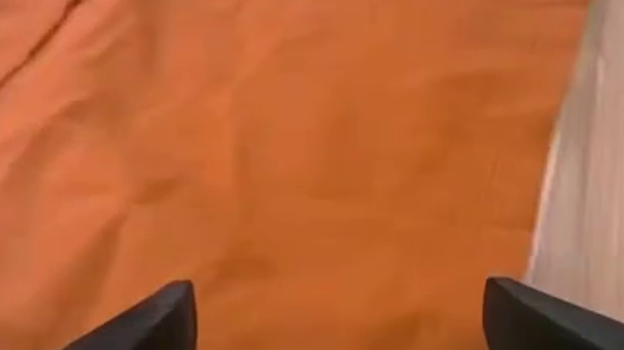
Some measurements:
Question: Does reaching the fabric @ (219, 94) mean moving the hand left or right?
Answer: left

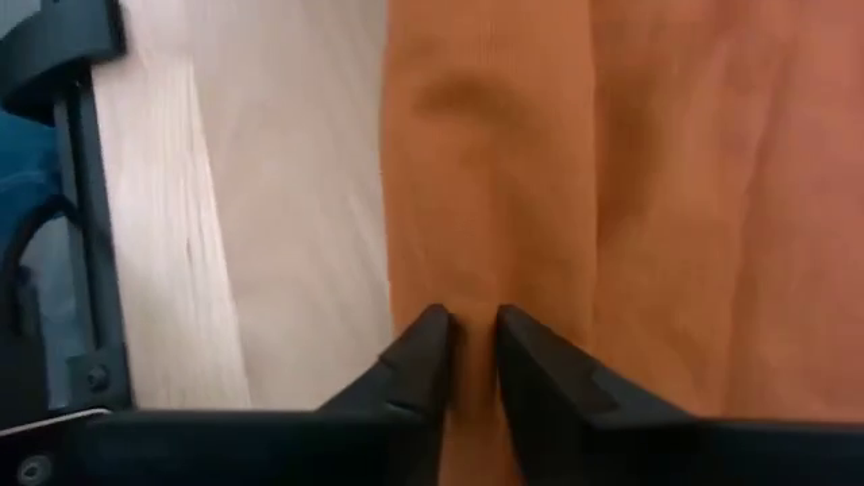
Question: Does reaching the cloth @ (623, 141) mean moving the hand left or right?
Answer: right

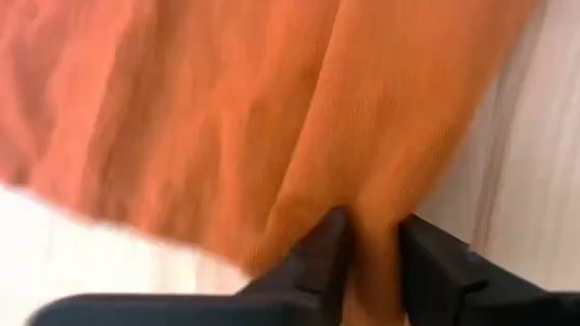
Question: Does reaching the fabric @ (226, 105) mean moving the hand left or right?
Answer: left

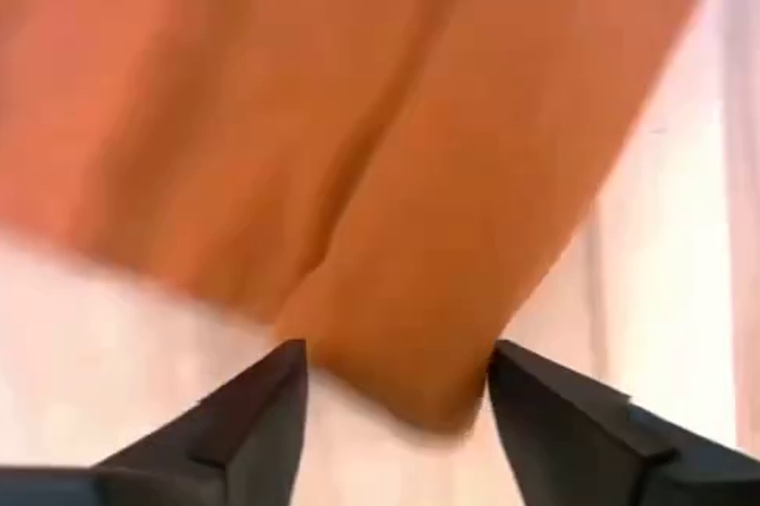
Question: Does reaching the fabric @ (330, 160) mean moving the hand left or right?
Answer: left

